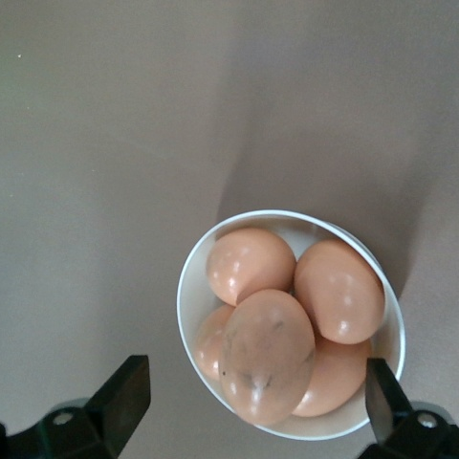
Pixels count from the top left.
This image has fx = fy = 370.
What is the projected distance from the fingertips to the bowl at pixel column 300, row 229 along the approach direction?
0.8 inches

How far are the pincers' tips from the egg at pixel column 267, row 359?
1.0 inches

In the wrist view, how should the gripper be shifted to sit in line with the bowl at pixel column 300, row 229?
Right by 0.7 inches, up by 2.3 inches

